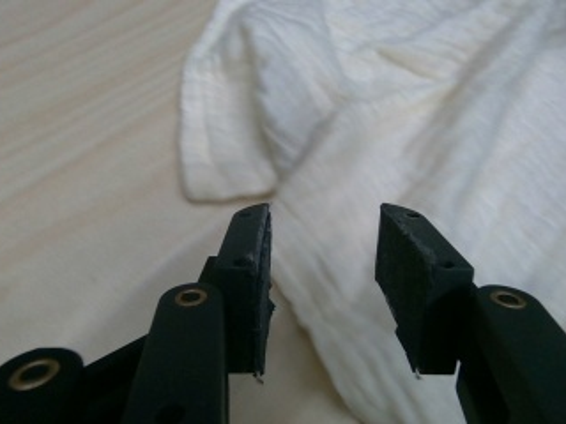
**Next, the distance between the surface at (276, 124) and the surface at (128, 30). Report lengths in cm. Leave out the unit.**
9.5

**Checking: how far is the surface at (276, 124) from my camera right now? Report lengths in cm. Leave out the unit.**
18.1

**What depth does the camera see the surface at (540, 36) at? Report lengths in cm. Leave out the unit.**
22.8

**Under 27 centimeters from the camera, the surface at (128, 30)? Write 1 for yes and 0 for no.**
1

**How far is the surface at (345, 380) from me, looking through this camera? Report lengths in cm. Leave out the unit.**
13.5

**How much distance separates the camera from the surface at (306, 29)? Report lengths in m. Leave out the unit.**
0.211

